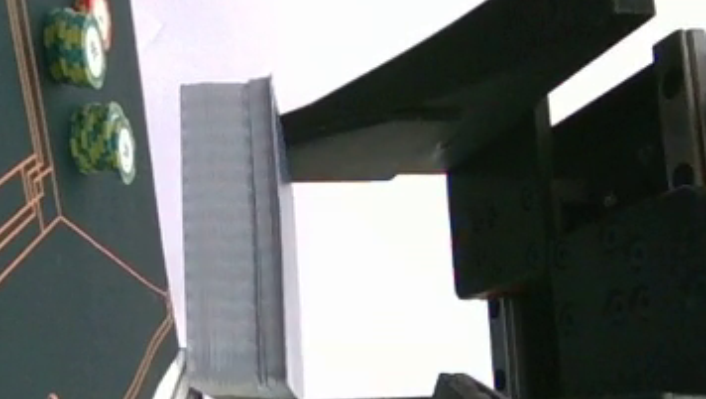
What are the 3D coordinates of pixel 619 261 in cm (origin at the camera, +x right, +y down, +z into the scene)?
(5.4, 1.3, 18.7)

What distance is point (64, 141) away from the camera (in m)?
0.47

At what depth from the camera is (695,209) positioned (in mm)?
169

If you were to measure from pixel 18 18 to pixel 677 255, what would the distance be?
345 mm

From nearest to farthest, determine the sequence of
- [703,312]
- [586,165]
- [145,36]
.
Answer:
1. [703,312]
2. [586,165]
3. [145,36]

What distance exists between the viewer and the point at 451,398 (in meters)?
0.14

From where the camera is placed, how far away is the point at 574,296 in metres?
0.20

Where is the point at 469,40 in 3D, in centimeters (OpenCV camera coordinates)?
(2.4, -3.5, 20.0)

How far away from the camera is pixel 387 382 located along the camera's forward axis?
0.78 metres

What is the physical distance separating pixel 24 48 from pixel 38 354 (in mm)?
154

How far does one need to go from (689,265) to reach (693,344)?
15 millimetres

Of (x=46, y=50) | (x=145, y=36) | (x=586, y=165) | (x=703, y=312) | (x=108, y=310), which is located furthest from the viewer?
(x=145, y=36)

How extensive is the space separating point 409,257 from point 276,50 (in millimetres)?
204

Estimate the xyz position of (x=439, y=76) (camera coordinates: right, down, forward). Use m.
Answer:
(0.018, -0.027, 0.203)

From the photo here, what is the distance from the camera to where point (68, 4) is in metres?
0.49

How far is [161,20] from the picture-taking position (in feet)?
2.20

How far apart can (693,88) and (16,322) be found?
0.31 metres

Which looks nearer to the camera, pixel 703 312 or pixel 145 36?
pixel 703 312

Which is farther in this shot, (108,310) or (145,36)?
(145,36)

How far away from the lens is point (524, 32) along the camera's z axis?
0.627 ft

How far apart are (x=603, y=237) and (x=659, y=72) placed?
3.5 cm

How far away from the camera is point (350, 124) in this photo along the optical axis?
0.21 metres
